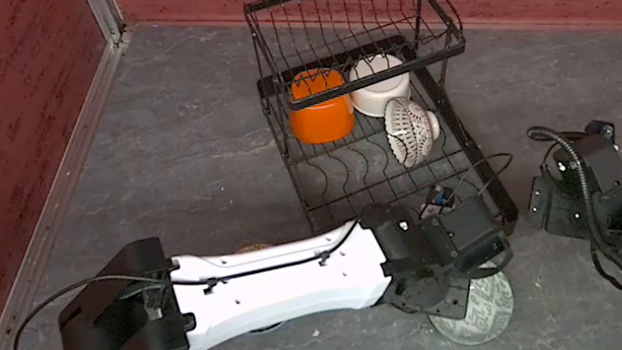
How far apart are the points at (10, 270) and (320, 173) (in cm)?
48.2
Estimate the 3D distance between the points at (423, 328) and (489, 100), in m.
0.430
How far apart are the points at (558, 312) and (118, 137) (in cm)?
76.3
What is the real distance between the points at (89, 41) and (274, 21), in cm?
49.8
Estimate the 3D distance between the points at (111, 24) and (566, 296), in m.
0.971
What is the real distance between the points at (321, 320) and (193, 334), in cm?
46.0
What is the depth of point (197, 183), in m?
1.012
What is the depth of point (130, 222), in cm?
97.0
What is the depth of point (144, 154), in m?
1.048
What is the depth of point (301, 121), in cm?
101.7
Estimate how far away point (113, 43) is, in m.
1.272
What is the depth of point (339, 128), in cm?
103.4
